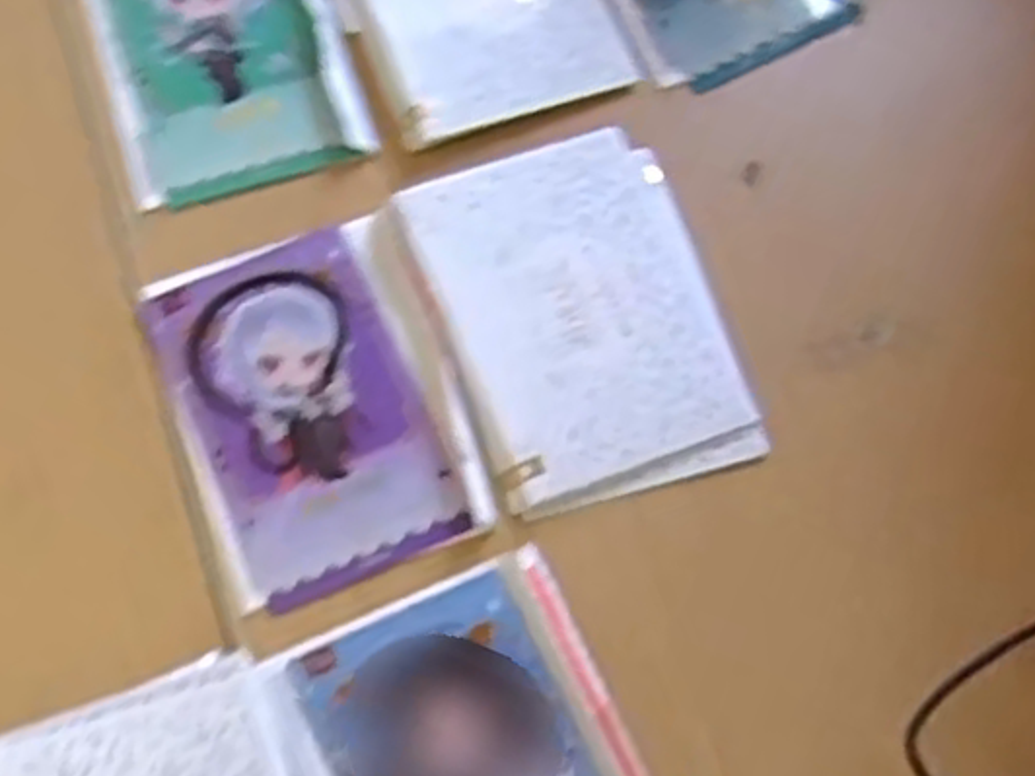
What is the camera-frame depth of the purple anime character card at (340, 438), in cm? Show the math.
Edge pixels: (262, 247), (373, 578)
Actual size parallel to the image plane ≈ 16.8 cm
Size in pixels = sqrt((373 - 262)^2 + (578 - 247)^2) = 349 px
Focal length ≈ 1270 px
Depth = focal length * actual size / size in pixels = 1270 * 16.8 / 349 = 61.1 cm
